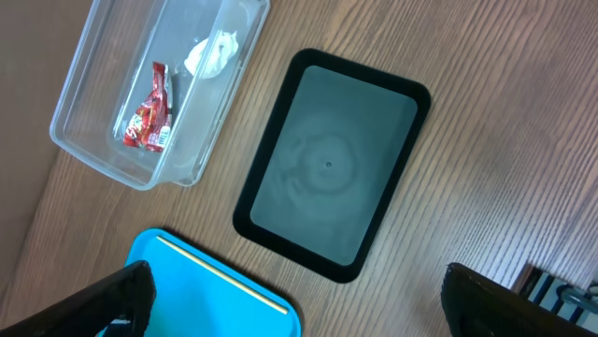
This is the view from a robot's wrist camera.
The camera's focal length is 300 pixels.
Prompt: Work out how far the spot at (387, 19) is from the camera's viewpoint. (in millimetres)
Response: About 411 millimetres.

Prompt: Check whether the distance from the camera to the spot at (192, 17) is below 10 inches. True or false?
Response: false

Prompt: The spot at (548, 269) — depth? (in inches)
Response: The spot at (548, 269) sits about 14.5 inches away.

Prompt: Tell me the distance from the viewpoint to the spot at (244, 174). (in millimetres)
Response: Maybe 462 millimetres.

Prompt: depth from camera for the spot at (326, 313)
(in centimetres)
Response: Looks like 43.4 centimetres.

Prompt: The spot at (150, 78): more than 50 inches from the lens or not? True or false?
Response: false

